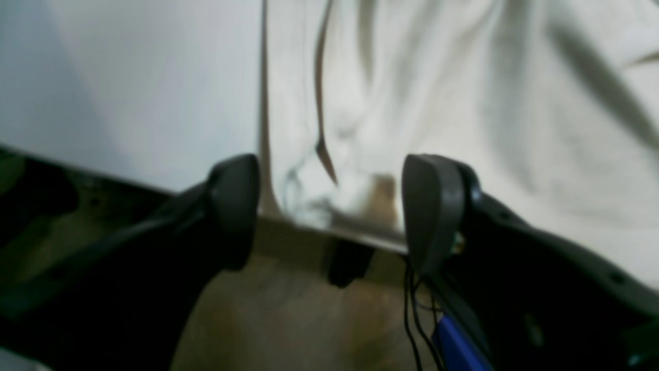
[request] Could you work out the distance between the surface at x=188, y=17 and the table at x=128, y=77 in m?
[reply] Somewhere around 0.041 meters.
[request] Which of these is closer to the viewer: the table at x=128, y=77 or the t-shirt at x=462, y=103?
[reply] I'd say the table.
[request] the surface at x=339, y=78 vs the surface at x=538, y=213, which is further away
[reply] The surface at x=538, y=213, it's more distant.
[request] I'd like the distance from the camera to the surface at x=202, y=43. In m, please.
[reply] Close to 0.134 meters.
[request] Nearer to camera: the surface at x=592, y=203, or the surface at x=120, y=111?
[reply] The nearer one is the surface at x=120, y=111.
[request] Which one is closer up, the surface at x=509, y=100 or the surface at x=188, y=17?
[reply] The surface at x=188, y=17 sits closer.
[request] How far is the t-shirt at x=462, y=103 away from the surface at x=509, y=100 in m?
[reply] About 0.028 meters, straight-line.
